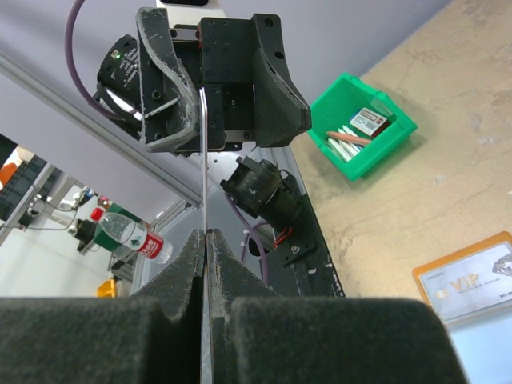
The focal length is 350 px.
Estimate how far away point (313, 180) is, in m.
0.656
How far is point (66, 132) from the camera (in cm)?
98.8
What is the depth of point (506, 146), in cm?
41.3
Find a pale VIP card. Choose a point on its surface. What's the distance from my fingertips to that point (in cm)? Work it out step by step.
Where the fingertips would meet: pixel (205, 233), depth ≈ 15.0 cm
Pale VIP card: pixel (484, 279), depth ≈ 34.9 cm
Ahead = object depth - fingertip depth = 34.9 - 15.0 = 19.9 cm
Right of the fingertips ≈ 28.1 cm
Down from the fingertips ≈ 6.8 cm
Distance = √(ahead² + right² + down²) = √(19.9² + 28.1² + 6.8²) = 35.1 cm
